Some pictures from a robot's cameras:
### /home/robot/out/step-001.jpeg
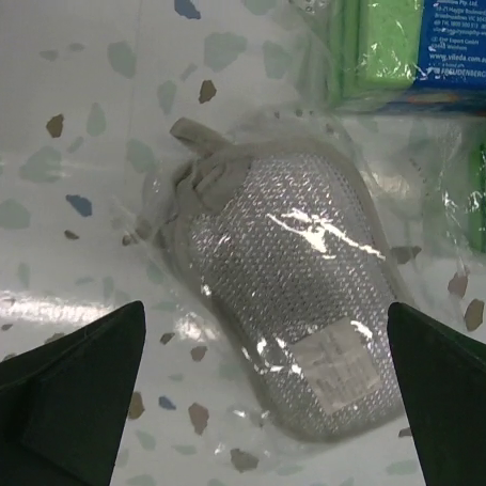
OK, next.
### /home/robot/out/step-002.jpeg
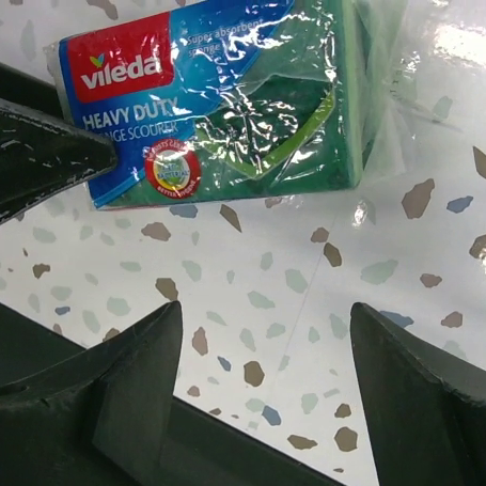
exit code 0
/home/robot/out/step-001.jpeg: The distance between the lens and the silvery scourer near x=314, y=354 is 19.1 centimetres.
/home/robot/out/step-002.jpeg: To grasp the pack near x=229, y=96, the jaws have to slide left.
